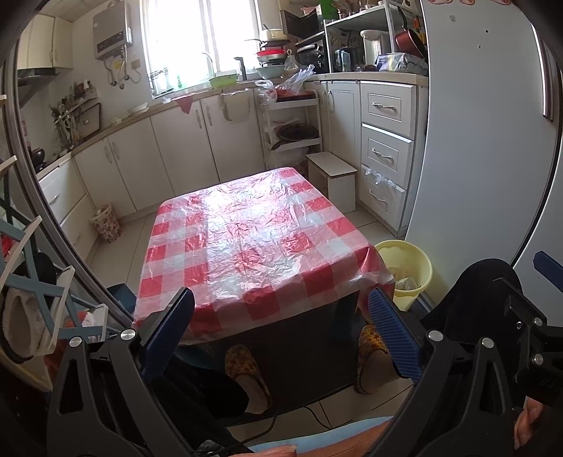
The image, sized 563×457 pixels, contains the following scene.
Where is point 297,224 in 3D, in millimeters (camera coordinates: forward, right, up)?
(505, 41, 9)

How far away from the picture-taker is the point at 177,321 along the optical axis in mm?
92

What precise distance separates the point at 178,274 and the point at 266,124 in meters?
1.21

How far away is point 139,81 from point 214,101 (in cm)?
94.0

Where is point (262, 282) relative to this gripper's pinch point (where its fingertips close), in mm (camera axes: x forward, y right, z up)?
(245, -30, -61)

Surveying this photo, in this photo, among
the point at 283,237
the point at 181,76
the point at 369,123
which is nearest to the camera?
the point at 283,237

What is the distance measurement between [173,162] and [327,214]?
131.3cm

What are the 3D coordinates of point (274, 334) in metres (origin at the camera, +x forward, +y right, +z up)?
(0.699, -0.017, -0.373)

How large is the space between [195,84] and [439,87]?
194.4 centimetres

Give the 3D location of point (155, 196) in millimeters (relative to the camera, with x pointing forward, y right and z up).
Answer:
(1469, -965, 248)

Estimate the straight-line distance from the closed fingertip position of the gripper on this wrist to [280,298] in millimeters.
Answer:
247

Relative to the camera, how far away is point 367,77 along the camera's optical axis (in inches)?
28.60

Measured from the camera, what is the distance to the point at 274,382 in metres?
0.56

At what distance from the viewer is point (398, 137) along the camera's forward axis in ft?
2.38

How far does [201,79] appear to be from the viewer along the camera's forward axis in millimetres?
1548

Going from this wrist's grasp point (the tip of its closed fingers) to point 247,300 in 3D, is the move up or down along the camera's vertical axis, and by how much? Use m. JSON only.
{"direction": "down", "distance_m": 0.088}

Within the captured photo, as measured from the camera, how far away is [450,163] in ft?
1.38

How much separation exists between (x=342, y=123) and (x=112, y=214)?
1720 millimetres

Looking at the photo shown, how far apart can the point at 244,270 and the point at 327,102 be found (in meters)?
1.17

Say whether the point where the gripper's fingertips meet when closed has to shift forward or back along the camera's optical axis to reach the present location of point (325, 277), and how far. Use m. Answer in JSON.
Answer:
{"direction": "forward", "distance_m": 0.248}

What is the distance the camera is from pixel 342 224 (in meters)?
0.48

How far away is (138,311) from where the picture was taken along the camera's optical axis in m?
0.33

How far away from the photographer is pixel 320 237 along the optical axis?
1.483ft

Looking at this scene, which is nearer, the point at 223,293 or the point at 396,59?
the point at 223,293

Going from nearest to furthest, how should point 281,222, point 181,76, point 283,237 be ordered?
point 283,237 → point 281,222 → point 181,76

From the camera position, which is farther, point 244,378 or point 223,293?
point 244,378

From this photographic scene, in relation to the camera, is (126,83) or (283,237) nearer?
(283,237)
